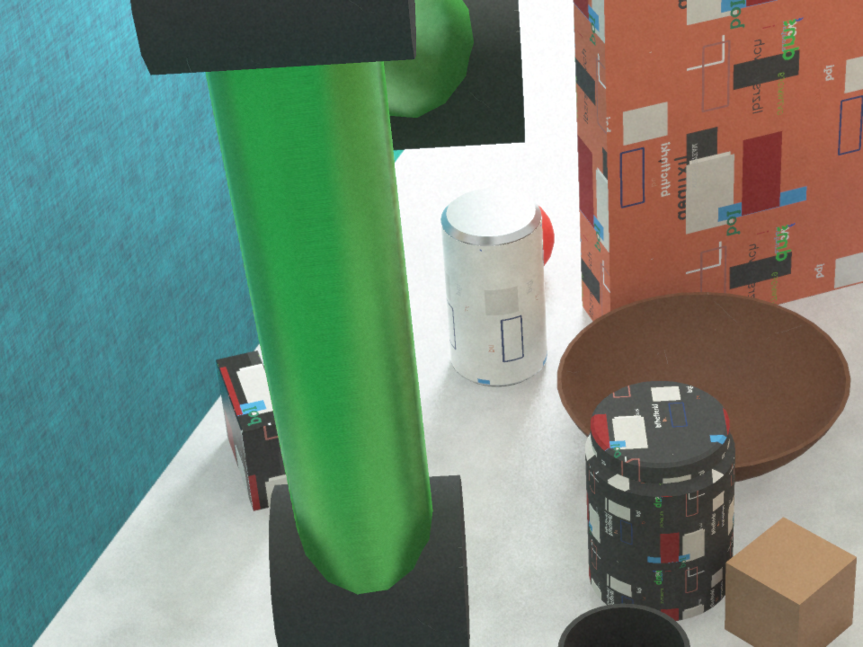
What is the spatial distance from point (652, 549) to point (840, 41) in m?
0.39

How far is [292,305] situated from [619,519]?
44.2 centimetres

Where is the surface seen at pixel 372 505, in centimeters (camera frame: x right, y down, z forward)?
(-2.5, 7.9, 94.4)

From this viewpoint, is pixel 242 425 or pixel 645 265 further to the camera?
pixel 645 265

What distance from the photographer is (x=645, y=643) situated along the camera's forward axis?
3.880 ft

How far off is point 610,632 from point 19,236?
614 millimetres

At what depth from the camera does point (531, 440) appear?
4.656 ft

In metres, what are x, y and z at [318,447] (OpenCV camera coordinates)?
(-0.047, 0.052, 0.911)

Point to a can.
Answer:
[494, 286]

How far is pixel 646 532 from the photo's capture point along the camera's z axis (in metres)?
1.23

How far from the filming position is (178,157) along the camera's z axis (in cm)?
180.2

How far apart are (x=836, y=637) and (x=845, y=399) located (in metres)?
0.17

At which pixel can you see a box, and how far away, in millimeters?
(251, 425), 1346 millimeters

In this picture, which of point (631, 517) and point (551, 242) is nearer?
point (631, 517)

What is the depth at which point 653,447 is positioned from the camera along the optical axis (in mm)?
1215

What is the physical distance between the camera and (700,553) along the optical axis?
124.2 centimetres

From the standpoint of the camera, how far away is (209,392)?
1.94 meters

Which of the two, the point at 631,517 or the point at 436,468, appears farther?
the point at 436,468

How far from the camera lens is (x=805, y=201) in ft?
4.85
